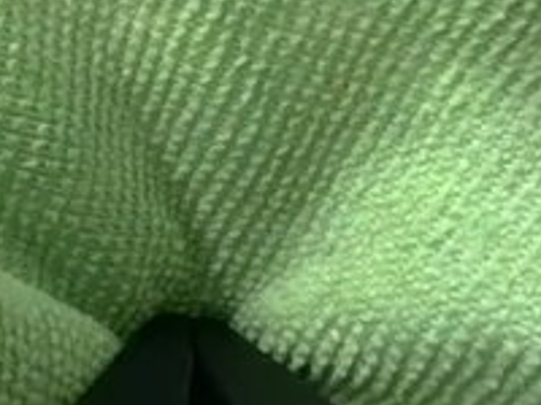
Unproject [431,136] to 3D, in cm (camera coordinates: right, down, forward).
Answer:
(2.0, -0.9, 11.9)

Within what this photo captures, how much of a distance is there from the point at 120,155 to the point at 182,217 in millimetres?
12

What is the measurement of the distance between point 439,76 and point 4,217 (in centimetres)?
5.9

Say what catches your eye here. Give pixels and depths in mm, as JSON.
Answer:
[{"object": "lime green towel", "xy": [179, 268], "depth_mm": 122}]

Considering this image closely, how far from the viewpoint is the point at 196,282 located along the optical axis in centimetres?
12.2

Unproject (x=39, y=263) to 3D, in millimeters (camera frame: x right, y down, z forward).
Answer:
(-31, 8, 114)

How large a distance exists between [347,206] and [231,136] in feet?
0.061

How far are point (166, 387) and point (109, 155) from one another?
4.2 cm

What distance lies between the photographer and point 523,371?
112mm

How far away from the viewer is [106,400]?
0.078 m

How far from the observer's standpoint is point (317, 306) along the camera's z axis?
0.117 metres

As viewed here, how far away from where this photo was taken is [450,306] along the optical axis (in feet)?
0.373

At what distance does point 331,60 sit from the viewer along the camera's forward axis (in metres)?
0.116

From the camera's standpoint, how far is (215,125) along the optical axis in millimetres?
116

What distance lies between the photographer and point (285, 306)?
0.119 meters
